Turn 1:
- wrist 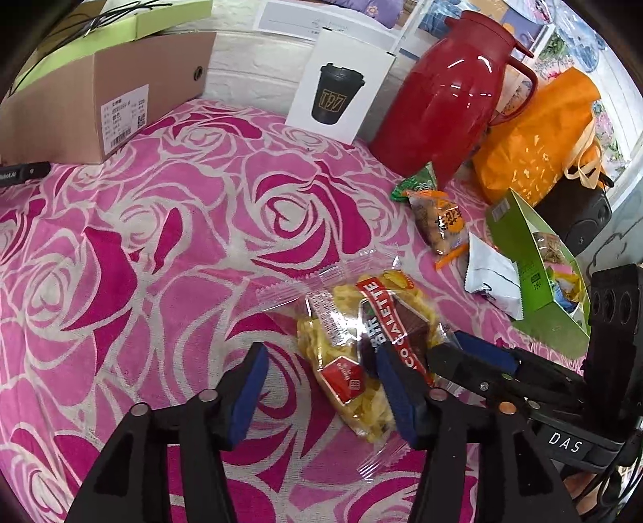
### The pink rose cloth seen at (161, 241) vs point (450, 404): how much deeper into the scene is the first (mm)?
The pink rose cloth seen at (161, 241) sits 67 millimeters further back.

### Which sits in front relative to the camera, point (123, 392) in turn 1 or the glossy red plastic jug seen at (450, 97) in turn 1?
Point (123, 392) in turn 1 sits closer.

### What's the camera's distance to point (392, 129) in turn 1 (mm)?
Around 279 millimeters.

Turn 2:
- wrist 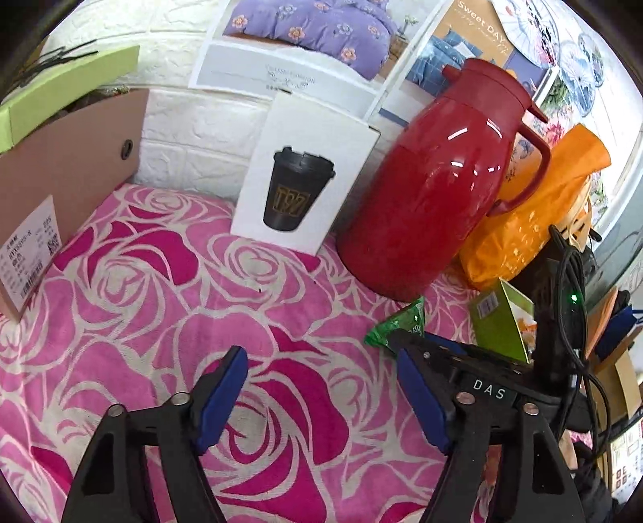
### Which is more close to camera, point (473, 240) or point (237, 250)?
Going with point (237, 250).

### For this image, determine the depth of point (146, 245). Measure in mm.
That's 173 millimeters.

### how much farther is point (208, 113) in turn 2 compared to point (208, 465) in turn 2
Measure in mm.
That's about 114 millimeters.

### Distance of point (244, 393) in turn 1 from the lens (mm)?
It's about 83 millimeters away.

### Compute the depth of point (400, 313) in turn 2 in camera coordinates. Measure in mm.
206 millimeters from the camera.

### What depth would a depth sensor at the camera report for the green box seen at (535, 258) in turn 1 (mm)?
It's about 214 millimeters away.

